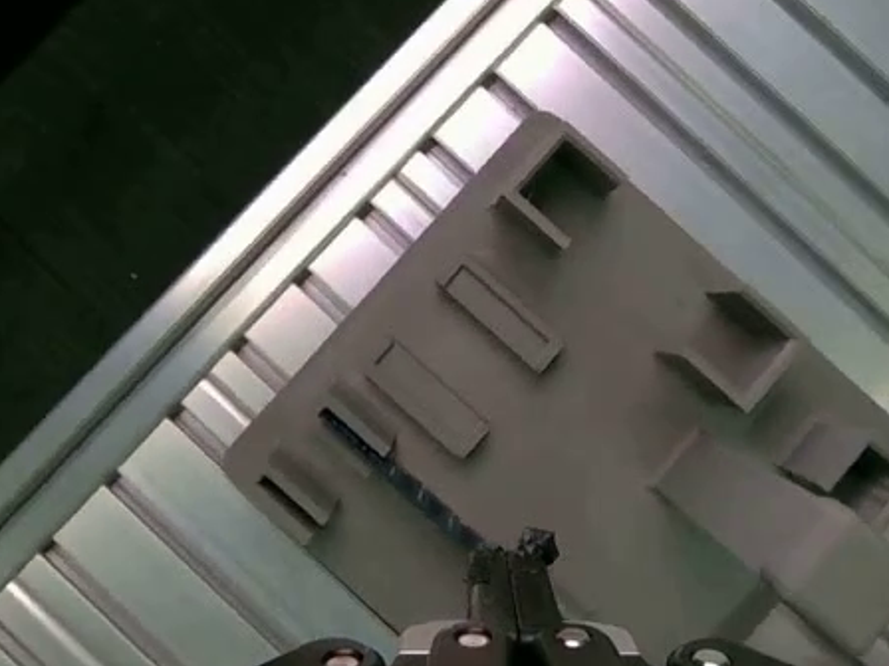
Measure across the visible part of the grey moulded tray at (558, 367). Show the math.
Real span ≈ 21.6 cm
Opposite edges: (380, 285), (757, 625)
Span in pixels = √((757 − 380)² + (625 − 285)²) = 508 px
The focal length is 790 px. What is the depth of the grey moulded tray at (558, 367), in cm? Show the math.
Distance = focal length × real span ÷ span in pixels = 790 × 21.6 ÷ 508 = 33.6 cm
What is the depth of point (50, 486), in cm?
33.7
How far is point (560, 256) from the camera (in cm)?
33.6
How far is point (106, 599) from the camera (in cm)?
33.5
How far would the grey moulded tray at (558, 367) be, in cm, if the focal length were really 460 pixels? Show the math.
Distance = focal length × real span ÷ span in pixels = 460 × 21.6 ÷ 508 = 19.6 cm
